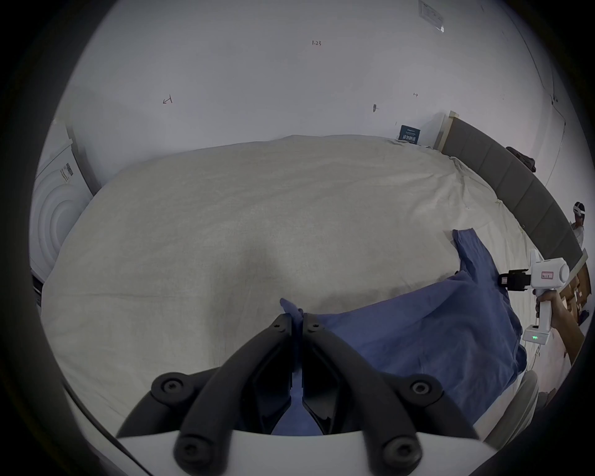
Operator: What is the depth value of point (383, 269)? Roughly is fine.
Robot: 0.27m
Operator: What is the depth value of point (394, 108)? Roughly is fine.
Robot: 0.69m
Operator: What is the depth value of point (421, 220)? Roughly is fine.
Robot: 0.36m
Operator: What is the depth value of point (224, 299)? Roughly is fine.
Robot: 0.23m
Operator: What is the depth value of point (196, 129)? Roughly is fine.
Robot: 0.60m
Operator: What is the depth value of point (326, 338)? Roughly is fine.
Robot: 0.08m
